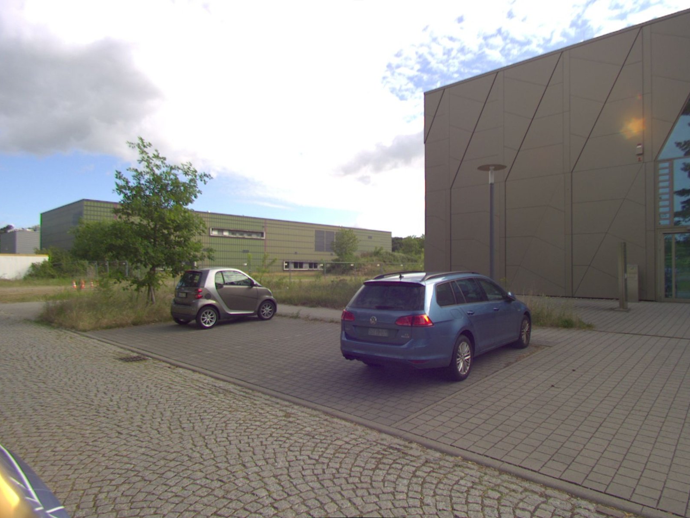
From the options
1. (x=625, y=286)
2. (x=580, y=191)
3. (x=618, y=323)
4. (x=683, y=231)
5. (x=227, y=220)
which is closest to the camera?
(x=618, y=323)

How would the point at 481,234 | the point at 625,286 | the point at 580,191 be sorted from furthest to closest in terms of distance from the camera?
the point at 481,234, the point at 580,191, the point at 625,286

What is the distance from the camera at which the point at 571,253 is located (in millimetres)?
16774

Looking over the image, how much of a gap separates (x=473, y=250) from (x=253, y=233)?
62.1 metres

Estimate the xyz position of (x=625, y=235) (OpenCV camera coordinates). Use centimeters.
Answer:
(1035, -85, 1546)

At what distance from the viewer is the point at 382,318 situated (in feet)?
18.5

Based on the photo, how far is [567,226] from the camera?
55.2ft

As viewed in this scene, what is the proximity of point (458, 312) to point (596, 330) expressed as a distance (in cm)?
536

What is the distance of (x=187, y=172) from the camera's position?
14.1 m

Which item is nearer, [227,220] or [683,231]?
[683,231]

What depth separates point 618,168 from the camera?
15.7 m

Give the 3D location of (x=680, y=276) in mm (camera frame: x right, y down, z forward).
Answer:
(11552, 575, 14391)

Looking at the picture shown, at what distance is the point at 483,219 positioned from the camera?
1930 cm

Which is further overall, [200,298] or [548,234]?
[548,234]

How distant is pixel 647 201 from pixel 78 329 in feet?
60.8

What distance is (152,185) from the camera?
14220mm

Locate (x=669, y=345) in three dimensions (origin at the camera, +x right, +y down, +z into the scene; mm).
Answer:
(5916, 1534, 7623)

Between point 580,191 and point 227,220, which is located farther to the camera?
point 227,220

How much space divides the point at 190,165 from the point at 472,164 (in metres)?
12.4

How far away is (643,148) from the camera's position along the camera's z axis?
49.6ft

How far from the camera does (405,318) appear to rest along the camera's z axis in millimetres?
5585

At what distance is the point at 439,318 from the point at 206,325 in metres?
7.80

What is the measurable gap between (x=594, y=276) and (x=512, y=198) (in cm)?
455
